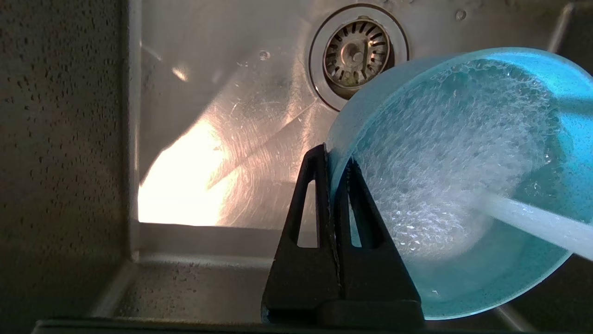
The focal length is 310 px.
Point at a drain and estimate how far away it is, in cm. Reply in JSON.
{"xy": [359, 47], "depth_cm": 33.4}
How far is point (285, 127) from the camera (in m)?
0.36
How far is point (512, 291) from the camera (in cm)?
13.6
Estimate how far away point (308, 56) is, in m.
0.33
